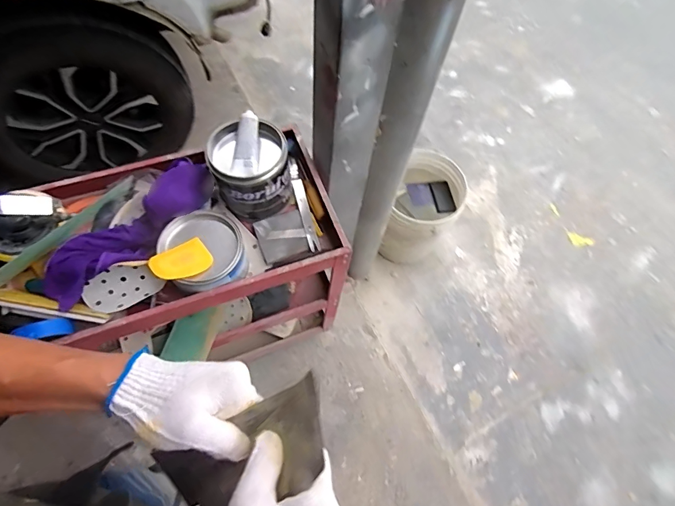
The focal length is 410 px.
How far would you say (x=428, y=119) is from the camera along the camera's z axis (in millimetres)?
2128

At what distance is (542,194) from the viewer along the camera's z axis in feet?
5.92

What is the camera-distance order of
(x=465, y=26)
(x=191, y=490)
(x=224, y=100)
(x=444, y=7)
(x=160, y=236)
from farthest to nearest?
(x=465, y=26)
(x=224, y=100)
(x=160, y=236)
(x=444, y=7)
(x=191, y=490)

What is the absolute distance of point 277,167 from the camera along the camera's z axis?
0.77 m

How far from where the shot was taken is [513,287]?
1.61 meters

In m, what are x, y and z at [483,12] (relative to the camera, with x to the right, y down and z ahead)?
(0.844, -1.391, 2.357)

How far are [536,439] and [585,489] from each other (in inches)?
7.76

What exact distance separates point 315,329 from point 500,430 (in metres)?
0.72

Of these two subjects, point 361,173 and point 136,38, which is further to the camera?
point 136,38

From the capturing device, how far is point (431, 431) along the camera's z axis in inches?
53.37

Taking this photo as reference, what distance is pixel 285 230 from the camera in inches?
34.35

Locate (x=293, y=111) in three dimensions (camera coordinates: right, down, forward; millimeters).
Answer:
(-211, -681, 1963)

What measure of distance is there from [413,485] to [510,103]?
185.0 centimetres

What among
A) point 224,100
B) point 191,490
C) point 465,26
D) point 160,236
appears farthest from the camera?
point 465,26

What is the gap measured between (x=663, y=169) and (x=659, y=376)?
1.00 metres

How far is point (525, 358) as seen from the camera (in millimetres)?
1480

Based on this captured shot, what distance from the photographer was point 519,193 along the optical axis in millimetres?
1807

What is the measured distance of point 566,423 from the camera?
143.6 cm

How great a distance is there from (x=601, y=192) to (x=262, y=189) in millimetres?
1691

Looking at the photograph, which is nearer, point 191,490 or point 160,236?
point 191,490

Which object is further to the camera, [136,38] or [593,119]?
[593,119]

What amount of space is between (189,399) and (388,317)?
128.8cm

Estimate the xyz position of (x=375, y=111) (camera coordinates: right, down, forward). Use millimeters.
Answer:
(69, -259, 747)
